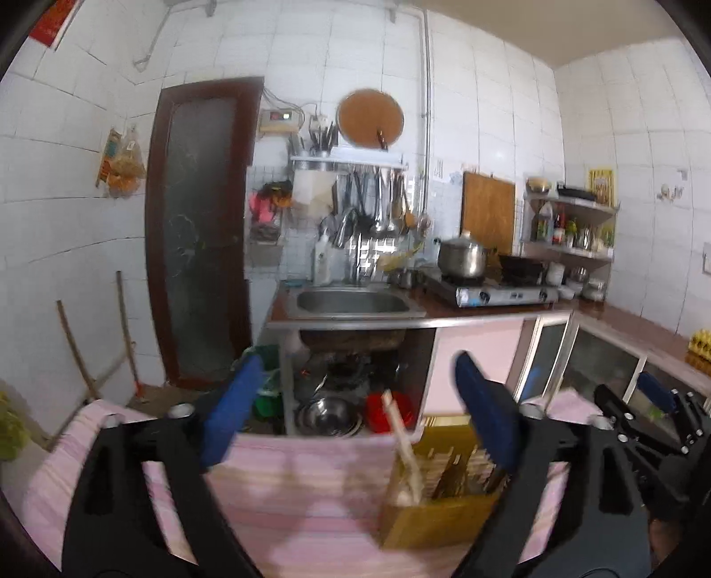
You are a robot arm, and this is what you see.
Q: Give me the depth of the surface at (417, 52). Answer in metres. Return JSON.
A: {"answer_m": 1.24}
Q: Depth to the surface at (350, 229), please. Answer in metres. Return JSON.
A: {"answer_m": 1.32}
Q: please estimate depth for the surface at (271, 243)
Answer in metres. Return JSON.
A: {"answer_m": 1.22}
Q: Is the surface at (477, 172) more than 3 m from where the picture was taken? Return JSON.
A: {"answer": false}
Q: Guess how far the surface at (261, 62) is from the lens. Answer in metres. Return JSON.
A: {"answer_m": 1.11}
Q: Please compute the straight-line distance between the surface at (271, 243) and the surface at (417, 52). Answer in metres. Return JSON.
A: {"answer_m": 1.50}
